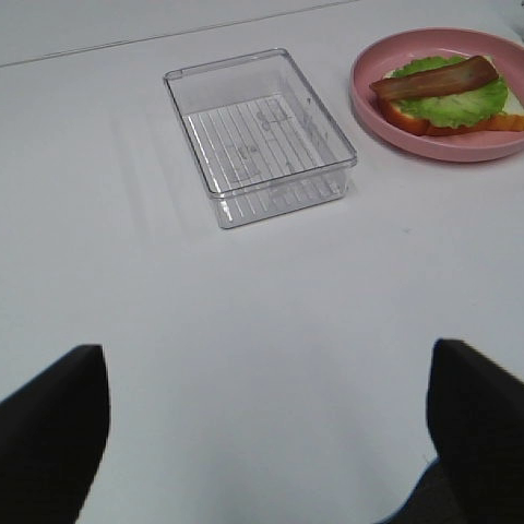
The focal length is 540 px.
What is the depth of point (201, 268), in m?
0.445
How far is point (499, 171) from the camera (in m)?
0.512
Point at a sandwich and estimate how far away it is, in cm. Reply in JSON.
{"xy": [437, 95], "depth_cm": 54.3}
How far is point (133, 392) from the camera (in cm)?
37.5
